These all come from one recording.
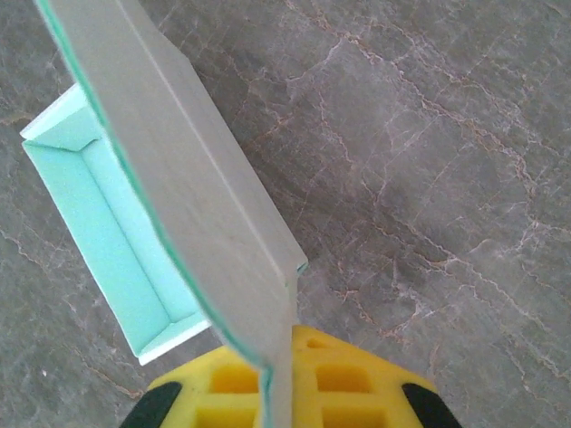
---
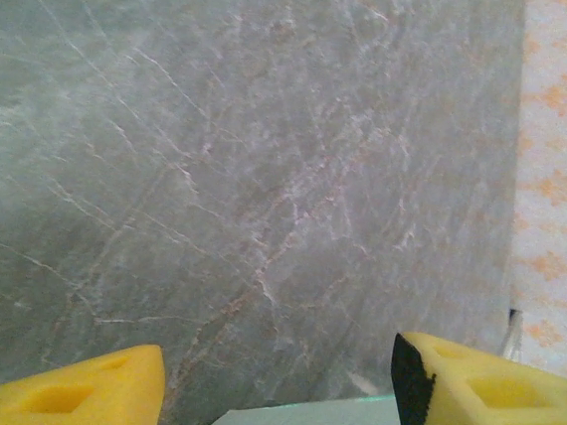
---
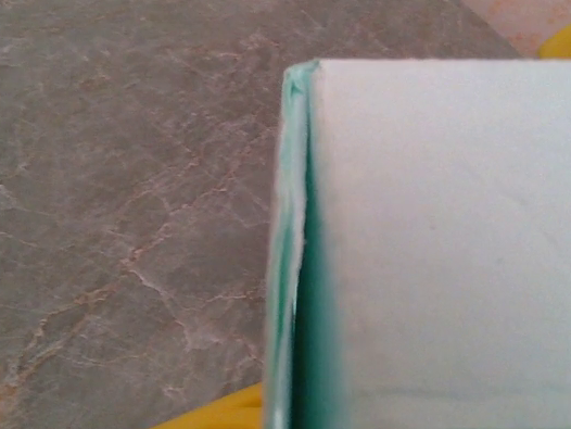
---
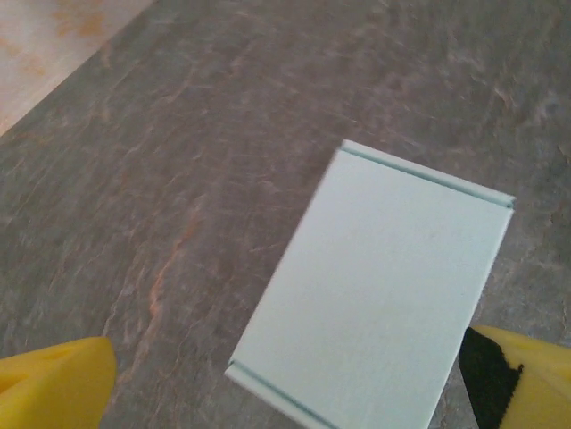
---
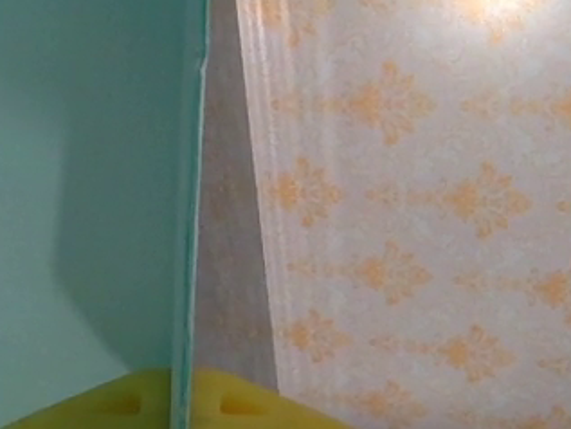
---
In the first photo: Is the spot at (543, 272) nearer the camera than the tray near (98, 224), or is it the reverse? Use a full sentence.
Comparing how far the spot at (543, 272) and the tray near (98, 224) are from the camera, the nearer is the spot at (543, 272).
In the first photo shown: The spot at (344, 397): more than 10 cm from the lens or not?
No.
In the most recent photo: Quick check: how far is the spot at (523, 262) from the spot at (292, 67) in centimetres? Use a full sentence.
The 3D distance between the spot at (523, 262) and the spot at (292, 67) comes to 21.3 cm.
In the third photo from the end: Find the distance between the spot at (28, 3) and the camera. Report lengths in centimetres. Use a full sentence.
The spot at (28, 3) lies at roughly 23.3 cm from the camera.
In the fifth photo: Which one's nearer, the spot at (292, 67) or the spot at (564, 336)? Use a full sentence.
Weighing the spot at (292, 67) against the spot at (564, 336) for camera distance, the nearer is the spot at (292, 67).
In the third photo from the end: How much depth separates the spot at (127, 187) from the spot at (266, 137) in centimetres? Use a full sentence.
Compared with the spot at (127, 187), the spot at (266, 137) is farther from the lens by 5.3 cm.
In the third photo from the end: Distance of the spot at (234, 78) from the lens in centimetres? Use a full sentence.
The range from the camera to the spot at (234, 78) is 26.3 cm.
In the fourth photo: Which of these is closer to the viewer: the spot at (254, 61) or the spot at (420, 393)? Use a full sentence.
From the camera's viewpoint, the closer of the spot at (254, 61) and the spot at (420, 393) is the spot at (420, 393).
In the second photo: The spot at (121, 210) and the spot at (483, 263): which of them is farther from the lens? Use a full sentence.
Of the spot at (121, 210) and the spot at (483, 263), the more remote from the camera is the spot at (483, 263).
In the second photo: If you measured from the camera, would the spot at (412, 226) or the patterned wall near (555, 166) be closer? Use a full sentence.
From the camera's viewpoint, the closer of the spot at (412, 226) and the patterned wall near (555, 166) is the spot at (412, 226).
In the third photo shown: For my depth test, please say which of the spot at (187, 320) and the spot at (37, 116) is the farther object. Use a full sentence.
Between the spot at (187, 320) and the spot at (37, 116), the more distant from the lens is the spot at (37, 116).
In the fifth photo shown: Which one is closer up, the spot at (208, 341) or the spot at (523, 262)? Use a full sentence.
Of the spot at (208, 341) and the spot at (523, 262), the shallower in depth is the spot at (208, 341).
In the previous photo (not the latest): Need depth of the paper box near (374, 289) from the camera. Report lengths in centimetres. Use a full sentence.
The depth of the paper box near (374, 289) is 18.8 cm.
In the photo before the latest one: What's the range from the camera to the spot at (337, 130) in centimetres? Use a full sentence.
The spot at (337, 130) sits 27.2 cm from the camera.
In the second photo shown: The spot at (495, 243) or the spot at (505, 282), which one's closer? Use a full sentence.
Between the spot at (505, 282) and the spot at (495, 243), the one closer to the camera is the spot at (495, 243).
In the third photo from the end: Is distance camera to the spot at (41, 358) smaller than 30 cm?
Yes.
